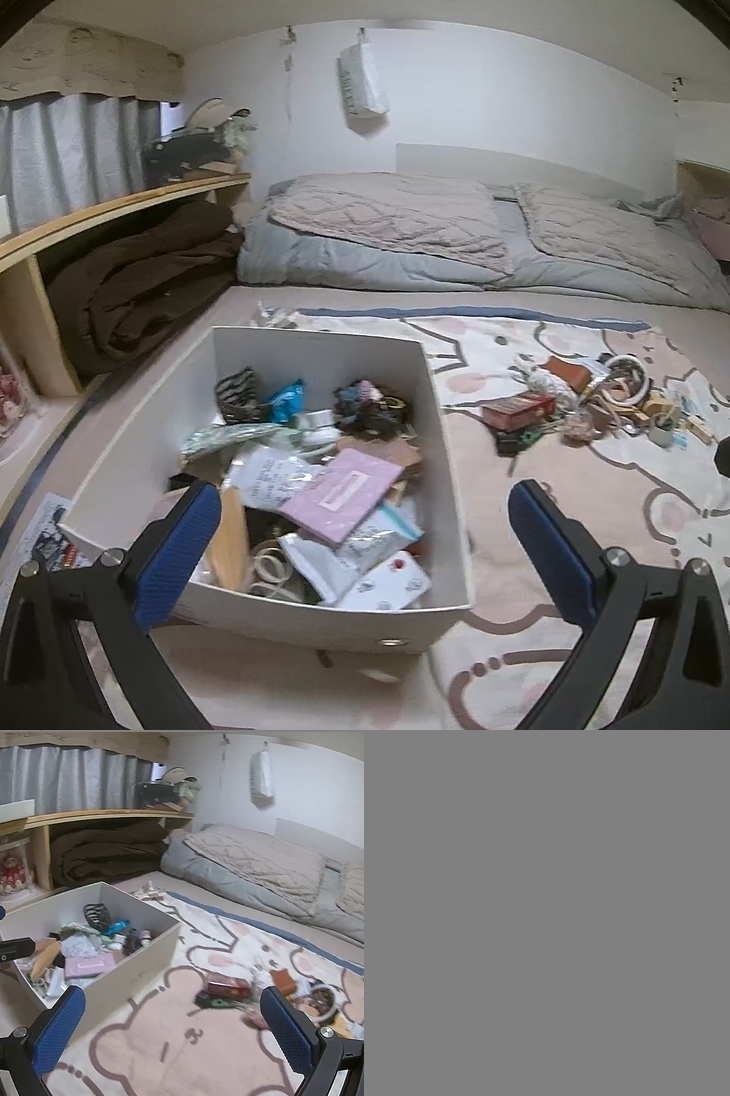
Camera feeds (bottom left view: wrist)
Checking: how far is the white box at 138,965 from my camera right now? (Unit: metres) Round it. 0.33
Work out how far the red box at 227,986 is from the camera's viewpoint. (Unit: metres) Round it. 0.36
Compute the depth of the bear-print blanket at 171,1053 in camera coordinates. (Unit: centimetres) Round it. 26
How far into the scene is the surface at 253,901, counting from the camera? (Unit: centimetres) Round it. 85
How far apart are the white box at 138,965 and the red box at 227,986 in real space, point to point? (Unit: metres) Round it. 0.17
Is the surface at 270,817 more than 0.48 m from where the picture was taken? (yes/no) yes
